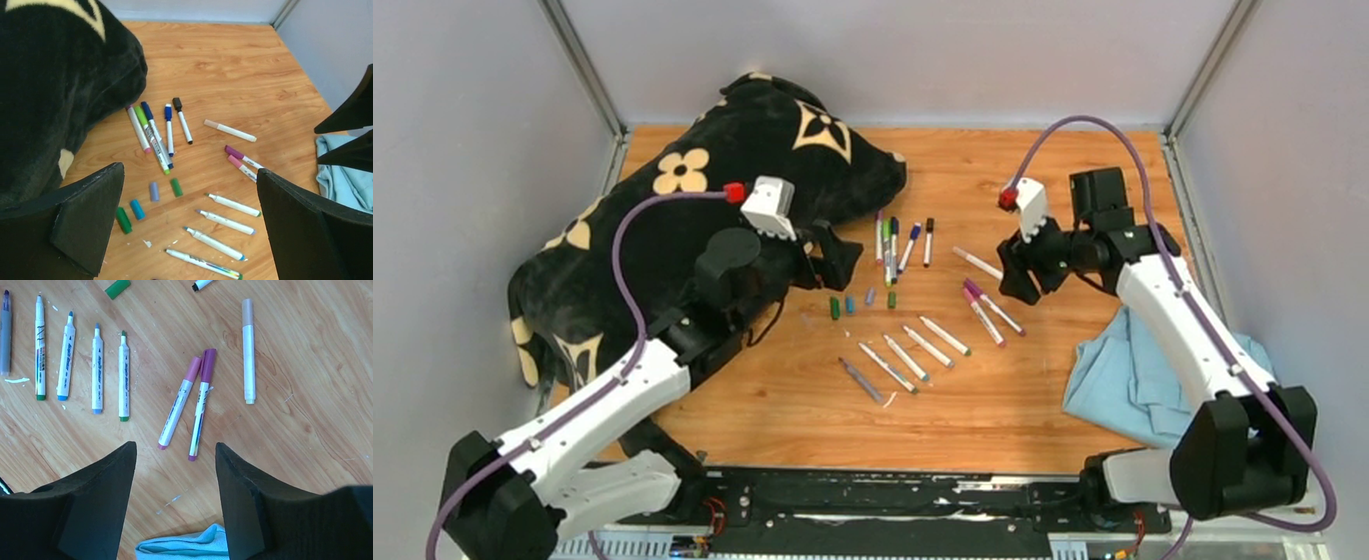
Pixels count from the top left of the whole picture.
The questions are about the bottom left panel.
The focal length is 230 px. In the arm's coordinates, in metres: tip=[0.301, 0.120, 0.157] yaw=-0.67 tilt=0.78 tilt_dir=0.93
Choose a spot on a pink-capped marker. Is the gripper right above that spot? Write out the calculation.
Pink-capped marker: pixel (201, 402)
Where the gripper would land: (182, 424)
Gap right in the image ≈ 0.022 m
Gap up in the image ≈ 0.028 m
Image right, in the arm's axes = (cos(yaw), sin(yaw)) = (cos(-0.67), sin(-0.67)) = (0.784, -0.621)
Image up, in the arm's axes = (-sin(yaw), cos(yaw)) = (0.621, 0.784)
Move = gap right × image right + gap up × image up = 0.022 × (0.784, -0.621) + 0.028 × (0.621, 0.784) = (0.035, 0.008) m
Target = tip + move = (0.301, 0.120) + (0.035, 0.008) = (0.336, 0.128) m
Distance to move = √(0.035² + 0.008²) = 0.036 m
Lined up (within 0.02 m)? 0.036 ≥ 0.02, so no
